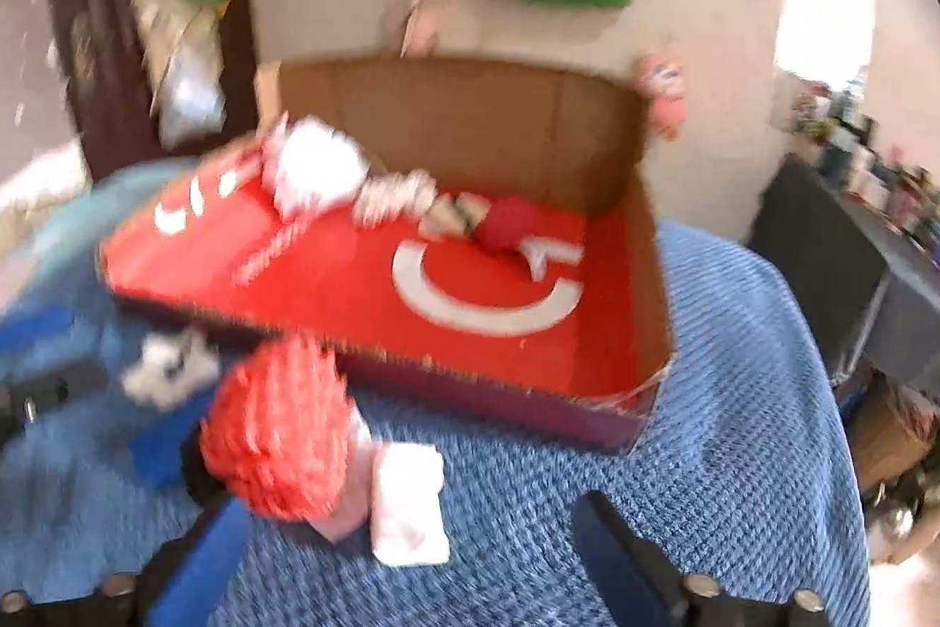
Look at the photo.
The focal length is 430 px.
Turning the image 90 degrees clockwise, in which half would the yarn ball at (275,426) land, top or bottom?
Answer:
top
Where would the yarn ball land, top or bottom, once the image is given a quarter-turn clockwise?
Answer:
top
